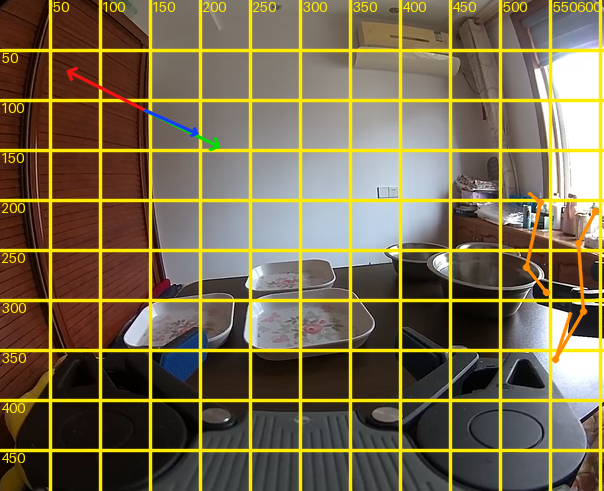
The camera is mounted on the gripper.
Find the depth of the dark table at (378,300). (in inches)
15.7 inches

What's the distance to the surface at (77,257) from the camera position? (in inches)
27.9 inches

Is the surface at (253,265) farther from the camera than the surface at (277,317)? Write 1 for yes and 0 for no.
1

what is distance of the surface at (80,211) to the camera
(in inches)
28.8 inches

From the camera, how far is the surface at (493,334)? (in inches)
10.7 inches

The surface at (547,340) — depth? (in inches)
9.2 inches

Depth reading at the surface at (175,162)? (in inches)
83.1 inches

